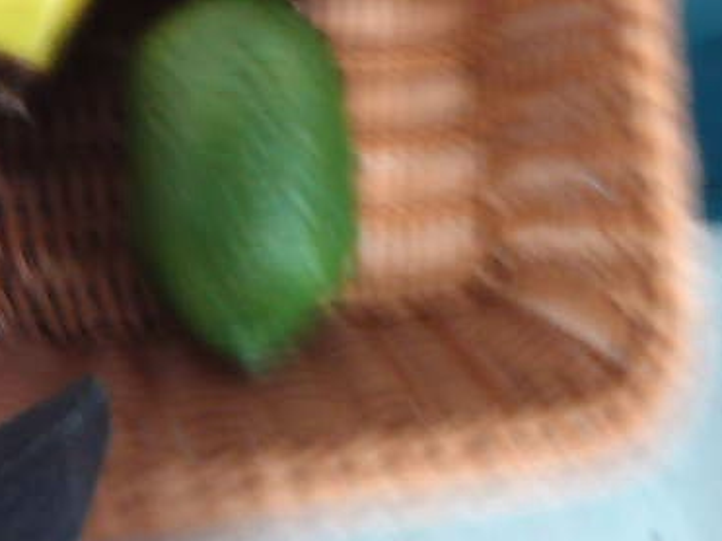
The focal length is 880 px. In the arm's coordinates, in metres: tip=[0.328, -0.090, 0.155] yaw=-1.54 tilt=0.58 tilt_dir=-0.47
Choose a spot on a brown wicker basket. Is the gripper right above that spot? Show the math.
Brown wicker basket: pixel (505, 339)
Spot straight below the gripper: (320, 362)
Error right in the image ~ 0.050 m
Error up in the image ~ 0.004 m
Image right, in the arm's axes = (cos(yaw), sin(yaw)) = (cos(-1.54), sin(-1.54)) = (0.031, -1.000)
Image up, in the arm's axes = (-sin(yaw), cos(yaw)) = (1.000, 0.031)
Move = error right * image right + error up * image up = 0.050 * (0.031, -1.000) + 0.004 * (1.000, 0.031) = (0.006, -0.050) m
New position = tip + move = (0.328, -0.090) + (0.006, -0.050) = (0.334, -0.140) m
Length of the move = sqrt(0.006**2 + (-0.050)**2) = 0.050 m
Lined up (within 0.02 m)? 0.050 >= 0.02, so no
